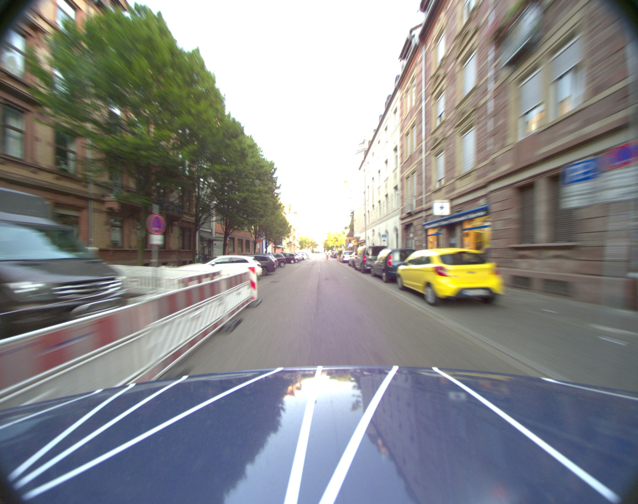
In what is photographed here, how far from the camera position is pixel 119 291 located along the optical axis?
205 inches

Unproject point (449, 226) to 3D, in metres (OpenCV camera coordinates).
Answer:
(7.06, -1.53, 12.23)

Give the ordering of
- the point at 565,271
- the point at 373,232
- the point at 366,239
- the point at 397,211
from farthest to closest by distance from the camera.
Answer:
the point at 366,239, the point at 373,232, the point at 397,211, the point at 565,271

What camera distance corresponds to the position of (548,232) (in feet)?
21.9

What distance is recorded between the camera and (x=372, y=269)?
13.3 metres

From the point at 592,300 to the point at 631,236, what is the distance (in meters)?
1.62

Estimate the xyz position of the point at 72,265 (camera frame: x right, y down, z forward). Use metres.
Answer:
(-5.27, 0.24, 4.77)

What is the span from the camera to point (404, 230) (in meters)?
18.3

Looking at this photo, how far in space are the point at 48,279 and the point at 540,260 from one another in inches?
468

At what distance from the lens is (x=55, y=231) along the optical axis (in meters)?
5.16

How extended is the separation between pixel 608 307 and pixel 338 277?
10.8 meters

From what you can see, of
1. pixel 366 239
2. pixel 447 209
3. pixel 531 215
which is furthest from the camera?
pixel 366 239

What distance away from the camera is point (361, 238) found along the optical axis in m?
38.7

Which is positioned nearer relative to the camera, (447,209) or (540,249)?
(540,249)

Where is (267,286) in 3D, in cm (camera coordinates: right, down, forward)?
(-273, 164, 1158)

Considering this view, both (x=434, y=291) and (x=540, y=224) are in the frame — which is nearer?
(x=434, y=291)

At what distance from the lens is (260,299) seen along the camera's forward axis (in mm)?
8295

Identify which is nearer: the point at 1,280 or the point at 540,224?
the point at 1,280

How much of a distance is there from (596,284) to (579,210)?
239 cm

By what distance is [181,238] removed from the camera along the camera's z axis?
23.3 m

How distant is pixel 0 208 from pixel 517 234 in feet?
44.6

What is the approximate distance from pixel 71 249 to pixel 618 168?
36.3 feet

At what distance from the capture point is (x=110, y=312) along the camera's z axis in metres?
4.74
